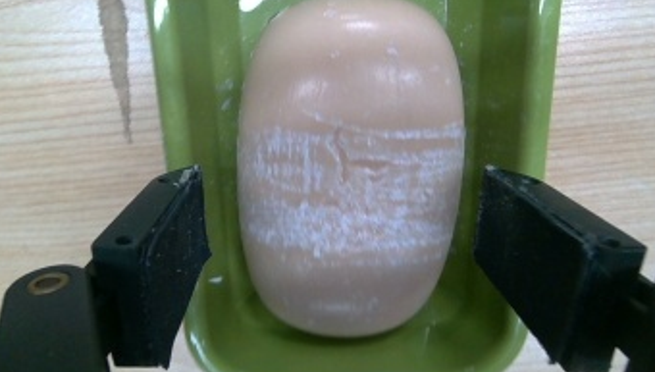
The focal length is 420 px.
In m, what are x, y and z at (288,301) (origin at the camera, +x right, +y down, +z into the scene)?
(-0.009, 0.026, 0.092)

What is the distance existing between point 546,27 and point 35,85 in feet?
0.481

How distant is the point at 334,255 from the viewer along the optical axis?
0.083m

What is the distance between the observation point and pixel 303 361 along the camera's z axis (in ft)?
0.387

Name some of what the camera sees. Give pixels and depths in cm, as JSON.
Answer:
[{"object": "pale pink oval bar", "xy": [349, 162], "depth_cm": 7.7}, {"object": "green rectangular plastic dish", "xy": [170, 74], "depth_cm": 9.4}]

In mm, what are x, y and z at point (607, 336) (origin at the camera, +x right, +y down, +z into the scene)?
(44, 24, 69)

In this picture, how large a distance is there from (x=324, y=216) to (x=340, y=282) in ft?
0.049

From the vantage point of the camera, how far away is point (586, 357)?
70mm

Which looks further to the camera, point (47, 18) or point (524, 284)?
point (47, 18)

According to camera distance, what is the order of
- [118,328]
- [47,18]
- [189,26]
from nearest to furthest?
[118,328]
[189,26]
[47,18]

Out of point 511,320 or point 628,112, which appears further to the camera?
point 628,112

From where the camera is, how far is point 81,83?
5.08 inches

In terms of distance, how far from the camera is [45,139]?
0.132 m

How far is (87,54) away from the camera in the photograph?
0.127m

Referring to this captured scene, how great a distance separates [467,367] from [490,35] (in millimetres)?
89

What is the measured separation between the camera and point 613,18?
0.431 feet

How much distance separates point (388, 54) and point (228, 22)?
0.060 m

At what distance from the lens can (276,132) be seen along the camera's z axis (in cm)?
7.6
